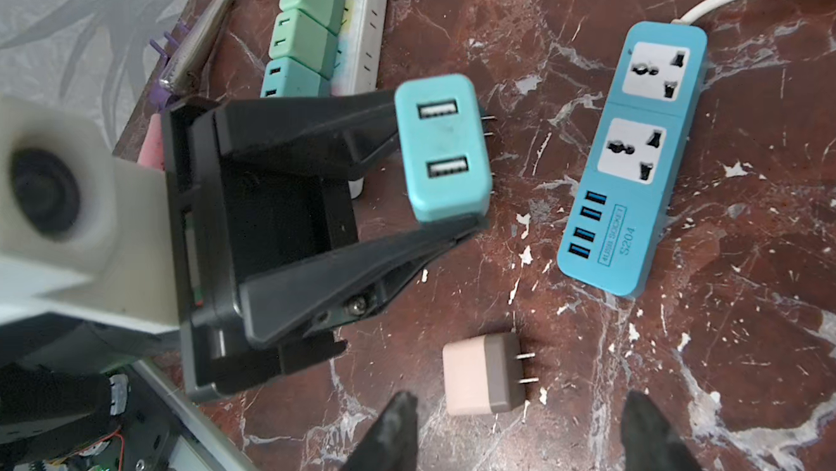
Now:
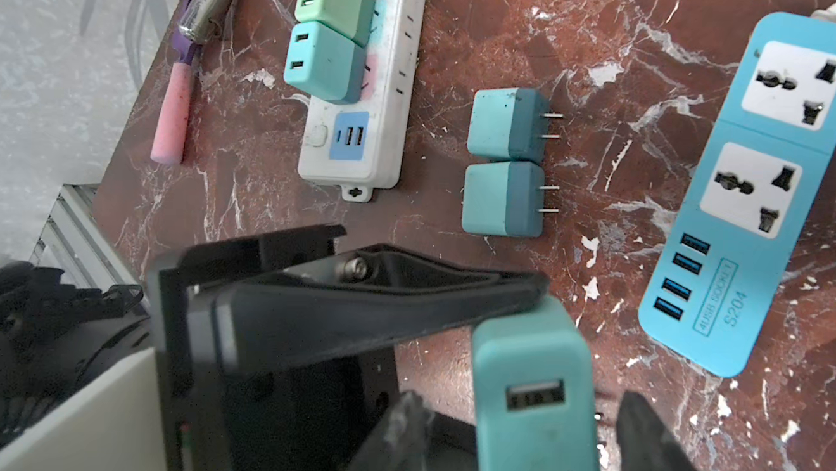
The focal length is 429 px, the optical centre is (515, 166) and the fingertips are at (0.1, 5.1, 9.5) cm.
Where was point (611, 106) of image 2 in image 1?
[534, 108]
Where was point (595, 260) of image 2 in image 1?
[527, 231]
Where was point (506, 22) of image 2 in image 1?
[449, 52]
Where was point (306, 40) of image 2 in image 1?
[279, 72]
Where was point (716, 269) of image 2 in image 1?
[612, 214]
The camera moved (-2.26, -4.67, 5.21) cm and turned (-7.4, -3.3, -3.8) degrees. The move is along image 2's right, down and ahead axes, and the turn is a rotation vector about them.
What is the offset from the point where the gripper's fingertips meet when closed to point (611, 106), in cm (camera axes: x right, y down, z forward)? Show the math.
Same point in image 1: (534, 108)
Lens distortion: small
With the camera's turn undone = (534, 108) rotated by (7.4, 3.3, 3.8) degrees = (565, 52)
Shift in y = 52 - 106 = -54 px
Pixels from centre = 52 - 166 = -114 px
Depth = (focal length * move down - pixels from centre * move ahead) / shift = (429 * (-4.67) - (-114) * 5.21) / (-54) = (-2003.43 - (-593.94)) / (-54) = -1409.49 / (-54) = 26.1 cm
Right of the camera ≈ 5.9 cm
Down from the camera ≈ -3.4 cm
Offset = (right, down, depth) - fingertips = (5.9, -3.4, 26.1) - (0.1, 5.1, 9.5) = (5.8, -8.5, 16.6) cm
Between the fingers? no
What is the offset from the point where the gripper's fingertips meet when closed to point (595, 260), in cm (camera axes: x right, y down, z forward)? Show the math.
Same point in image 1: (527, 231)
Lens distortion: small
With the camera's turn undone = (527, 231) rotated by (7.4, 3.3, 3.8) degrees = (549, 177)
Shift in y = 177 - 260 = -83 px
Pixels from centre = 177 - 166 = 11 px
Depth = (focal length * move down - pixels from centre * move ahead) / shift = (429 * (-4.67) - 11 * 5.21) / (-83) = (-2003.43 - 57.31) / (-83) = -2060.74 / (-83) = 24.8 cm
Right of the camera ≈ 4.6 cm
Down from the camera ≈ 5.0 cm
Offset = (right, down, depth) - fingertips = (4.6, 5.0, 24.8) - (0.1, 5.1, 9.5) = (4.5, -0.1, 15.3) cm
Between the fingers? no
